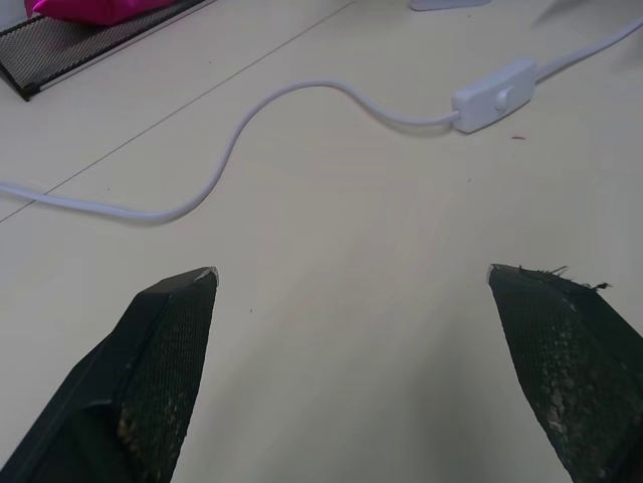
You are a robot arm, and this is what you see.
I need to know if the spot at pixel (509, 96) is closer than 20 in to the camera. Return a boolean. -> True
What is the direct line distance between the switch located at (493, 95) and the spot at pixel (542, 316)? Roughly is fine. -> 7 in
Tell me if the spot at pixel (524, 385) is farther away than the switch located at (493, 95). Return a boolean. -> False
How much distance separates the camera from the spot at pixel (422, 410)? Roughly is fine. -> 5 in
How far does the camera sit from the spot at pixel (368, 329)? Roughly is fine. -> 7 in
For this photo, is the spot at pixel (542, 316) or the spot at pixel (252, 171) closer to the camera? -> The spot at pixel (542, 316)
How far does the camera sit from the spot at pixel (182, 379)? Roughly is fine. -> 3 in
